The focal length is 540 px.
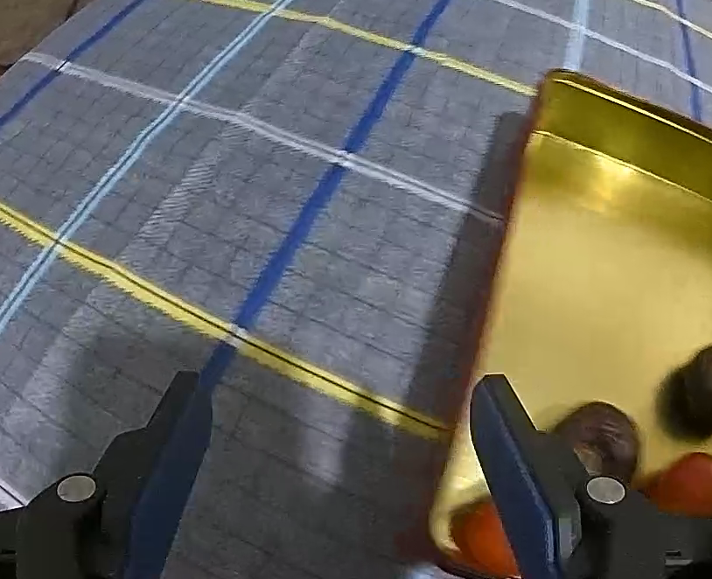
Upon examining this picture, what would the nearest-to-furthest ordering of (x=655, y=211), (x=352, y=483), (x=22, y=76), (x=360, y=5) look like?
(x=352, y=483) → (x=655, y=211) → (x=22, y=76) → (x=360, y=5)

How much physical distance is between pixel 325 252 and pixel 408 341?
0.056 meters

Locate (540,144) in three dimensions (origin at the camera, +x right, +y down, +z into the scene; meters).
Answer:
(0.104, -0.079, 0.282)

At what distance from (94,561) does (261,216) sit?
0.201 metres

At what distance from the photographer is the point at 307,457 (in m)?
0.197

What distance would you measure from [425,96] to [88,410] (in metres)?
0.245

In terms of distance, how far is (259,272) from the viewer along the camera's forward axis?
0.772 feet

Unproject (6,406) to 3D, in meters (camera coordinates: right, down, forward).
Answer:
(-0.149, 0.054, 0.192)

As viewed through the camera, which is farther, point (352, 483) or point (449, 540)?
point (352, 483)

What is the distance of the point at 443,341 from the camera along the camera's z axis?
225 mm

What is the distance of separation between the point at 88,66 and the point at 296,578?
0.318 m

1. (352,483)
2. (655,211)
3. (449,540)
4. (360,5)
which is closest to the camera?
(449,540)

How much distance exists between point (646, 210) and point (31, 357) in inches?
12.59

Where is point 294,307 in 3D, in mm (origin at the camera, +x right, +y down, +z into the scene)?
(-26, 8, 229)

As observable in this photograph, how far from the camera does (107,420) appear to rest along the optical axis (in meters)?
0.197

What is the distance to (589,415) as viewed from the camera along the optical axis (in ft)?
0.595

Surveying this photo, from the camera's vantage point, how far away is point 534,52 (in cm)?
33.4

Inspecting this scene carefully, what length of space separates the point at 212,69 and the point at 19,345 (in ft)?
0.649

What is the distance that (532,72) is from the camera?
0.322 meters

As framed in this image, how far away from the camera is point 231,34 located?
32.0 cm

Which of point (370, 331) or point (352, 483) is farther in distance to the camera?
point (370, 331)

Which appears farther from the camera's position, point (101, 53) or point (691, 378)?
point (101, 53)

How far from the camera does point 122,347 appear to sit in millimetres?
212
